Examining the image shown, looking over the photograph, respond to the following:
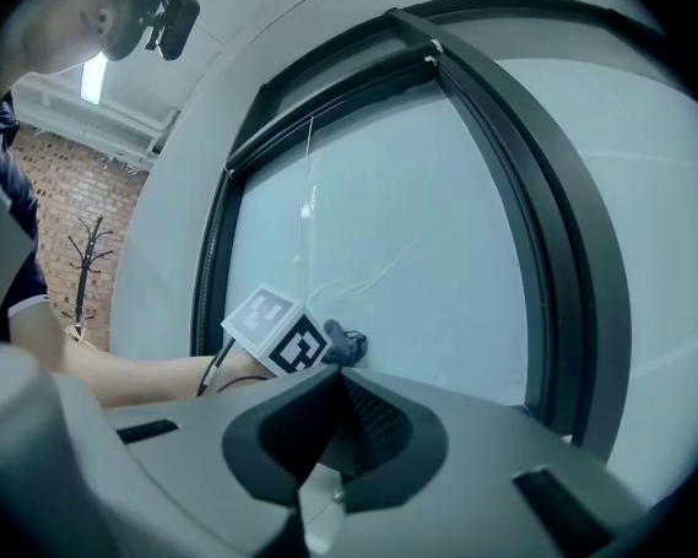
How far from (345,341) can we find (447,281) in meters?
0.196

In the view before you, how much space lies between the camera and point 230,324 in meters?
0.164

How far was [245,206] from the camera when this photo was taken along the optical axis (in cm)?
58.9

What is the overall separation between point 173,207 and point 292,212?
1.465 feet

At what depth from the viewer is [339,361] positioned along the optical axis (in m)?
0.292

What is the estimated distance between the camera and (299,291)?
405 mm

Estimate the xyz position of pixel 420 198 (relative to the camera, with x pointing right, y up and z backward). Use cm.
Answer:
(13.1, 14.7, -31.3)

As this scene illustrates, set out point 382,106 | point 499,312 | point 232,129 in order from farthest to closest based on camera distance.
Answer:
1. point 232,129
2. point 382,106
3. point 499,312

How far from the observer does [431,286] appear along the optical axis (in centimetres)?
28.4

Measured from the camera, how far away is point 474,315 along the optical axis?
246mm

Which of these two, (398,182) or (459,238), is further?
(398,182)

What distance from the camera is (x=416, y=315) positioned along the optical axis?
0.941 ft

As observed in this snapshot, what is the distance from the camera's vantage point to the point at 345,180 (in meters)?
0.399

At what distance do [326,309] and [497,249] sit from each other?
1.037ft

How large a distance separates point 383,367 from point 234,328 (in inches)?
9.41

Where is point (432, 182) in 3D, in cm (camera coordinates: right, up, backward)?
(15.7, 17.8, -30.7)

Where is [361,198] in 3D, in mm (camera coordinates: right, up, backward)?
(27, 171, -371)

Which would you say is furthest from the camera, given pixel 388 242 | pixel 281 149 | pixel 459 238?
pixel 281 149

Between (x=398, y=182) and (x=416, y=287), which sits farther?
(x=398, y=182)

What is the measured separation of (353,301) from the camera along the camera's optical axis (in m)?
0.341

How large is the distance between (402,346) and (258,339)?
0.224 meters

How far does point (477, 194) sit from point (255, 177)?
27.66 inches

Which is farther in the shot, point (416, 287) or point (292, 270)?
point (292, 270)
